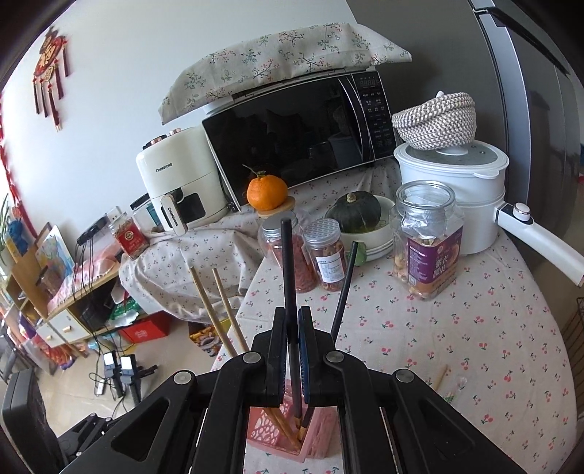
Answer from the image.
Which is more close to camera, the point at (406, 178) or the point at (345, 415)? Reply in plain English.
Answer: The closer one is the point at (345, 415).
Which of these is closer to the viewer: the point at (356, 375) or the point at (450, 229)? Reply in plain English.
Answer: The point at (356, 375).
is the point at (184, 404) nearer to camera compared to the point at (466, 201)
Answer: Yes
What is the depth value of the point at (206, 256), in inches? Reply in plain English.
Answer: 23.2 inches.
